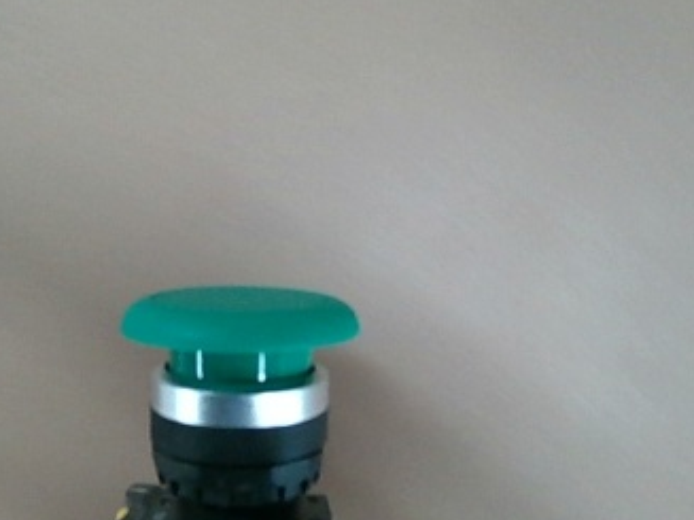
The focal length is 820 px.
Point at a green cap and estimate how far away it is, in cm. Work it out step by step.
Pixel: (232, 336)
Edge pixels: (130, 338), (349, 338)
Apparent size = 349 − 130 = 219 px
Physical size ≈ 3.8 cm
Distance = focal length × physical size ÷ apparent size = 820 × 3.8 ÷ 219 = 14.2 cm
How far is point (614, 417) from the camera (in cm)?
26.5
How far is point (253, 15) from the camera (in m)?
0.276
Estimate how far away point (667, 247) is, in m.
0.263
